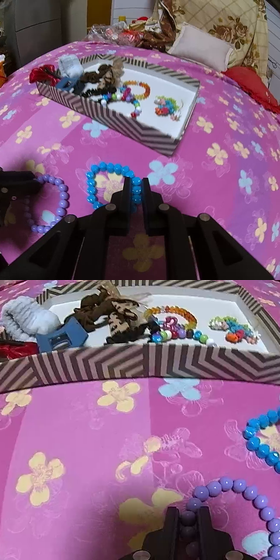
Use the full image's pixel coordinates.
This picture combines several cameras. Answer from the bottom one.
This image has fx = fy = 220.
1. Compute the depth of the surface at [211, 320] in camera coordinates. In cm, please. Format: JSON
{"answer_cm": 25.3}
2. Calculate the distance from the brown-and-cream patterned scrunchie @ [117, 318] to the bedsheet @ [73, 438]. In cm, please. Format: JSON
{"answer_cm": 15.7}
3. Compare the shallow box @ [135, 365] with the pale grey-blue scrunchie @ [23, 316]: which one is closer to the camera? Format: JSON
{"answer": "shallow box"}
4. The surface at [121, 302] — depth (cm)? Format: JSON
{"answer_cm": 24.7}
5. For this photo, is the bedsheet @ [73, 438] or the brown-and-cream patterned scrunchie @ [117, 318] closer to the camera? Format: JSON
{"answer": "bedsheet"}
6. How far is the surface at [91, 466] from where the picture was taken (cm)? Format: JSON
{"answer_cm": 14.9}
